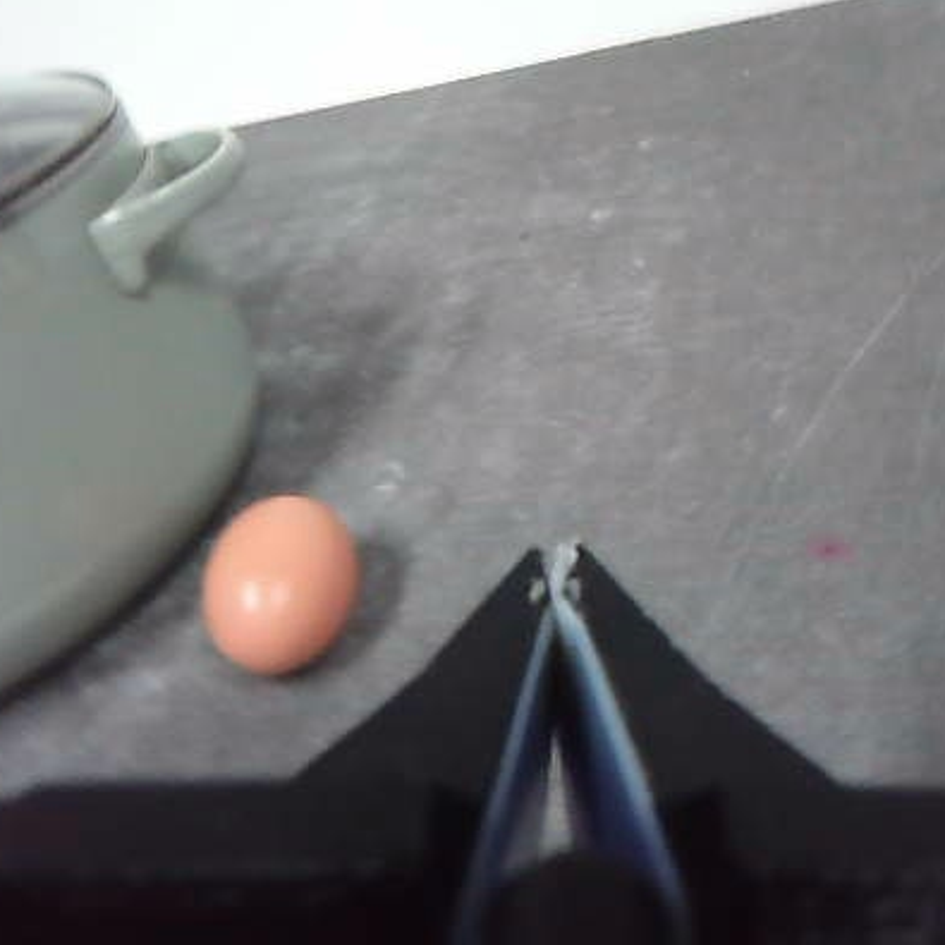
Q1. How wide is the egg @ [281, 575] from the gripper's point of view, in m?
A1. 0.044

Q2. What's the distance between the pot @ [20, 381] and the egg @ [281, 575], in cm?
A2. 9.0

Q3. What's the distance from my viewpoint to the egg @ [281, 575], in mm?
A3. 302

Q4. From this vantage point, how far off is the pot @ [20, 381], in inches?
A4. 11.8

